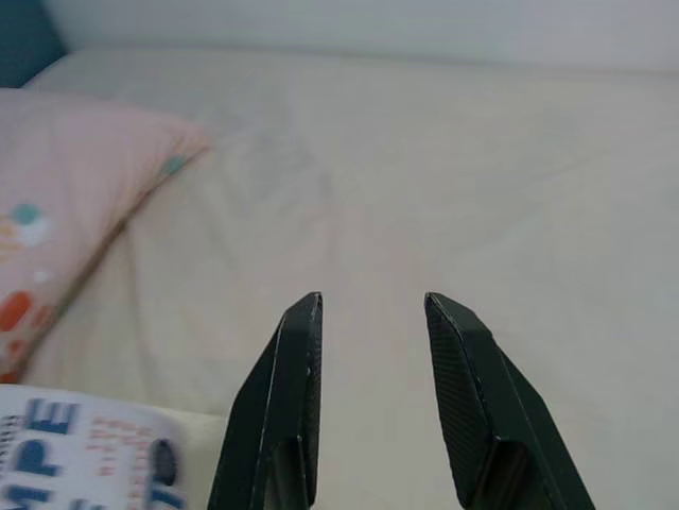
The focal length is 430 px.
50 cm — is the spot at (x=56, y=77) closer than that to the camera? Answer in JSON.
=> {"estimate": false}
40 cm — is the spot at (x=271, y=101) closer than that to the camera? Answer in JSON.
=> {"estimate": false}
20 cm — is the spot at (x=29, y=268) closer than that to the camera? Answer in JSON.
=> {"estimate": false}
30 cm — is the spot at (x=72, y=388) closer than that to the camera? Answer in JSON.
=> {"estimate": false}
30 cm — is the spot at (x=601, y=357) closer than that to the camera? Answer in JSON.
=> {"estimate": false}
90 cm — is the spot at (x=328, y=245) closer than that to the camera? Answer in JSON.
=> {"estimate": true}
